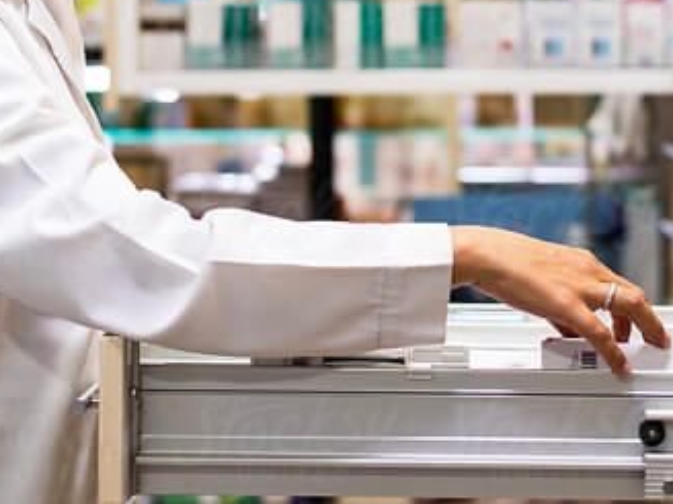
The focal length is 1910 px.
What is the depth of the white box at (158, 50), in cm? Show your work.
Opposite edges: (138, 50), (185, 50)
True size ≈ 11.1 cm
Size in the image = 185 − 138 = 47 px
Depth = focal length × true size ÷ size in the image = 1910 × 11.1 ÷ 47 = 451.1 cm
